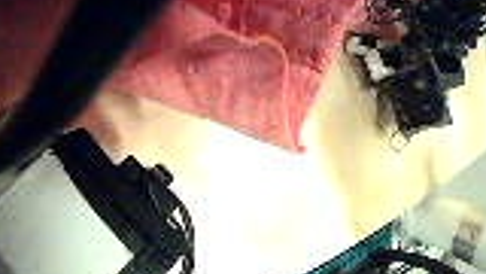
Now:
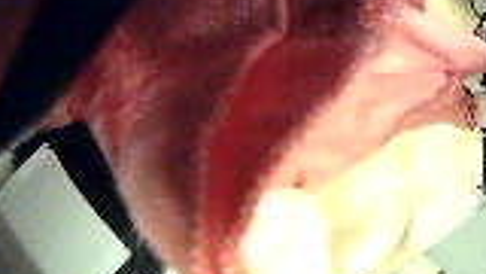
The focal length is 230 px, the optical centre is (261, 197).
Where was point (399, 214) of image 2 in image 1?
hidden
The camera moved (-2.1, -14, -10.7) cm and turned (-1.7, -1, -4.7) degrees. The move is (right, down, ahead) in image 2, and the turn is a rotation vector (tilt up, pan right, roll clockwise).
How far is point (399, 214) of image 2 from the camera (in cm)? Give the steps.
Same point in image 1: hidden, so can't triangulate
Depth ≈ 38.5 cm
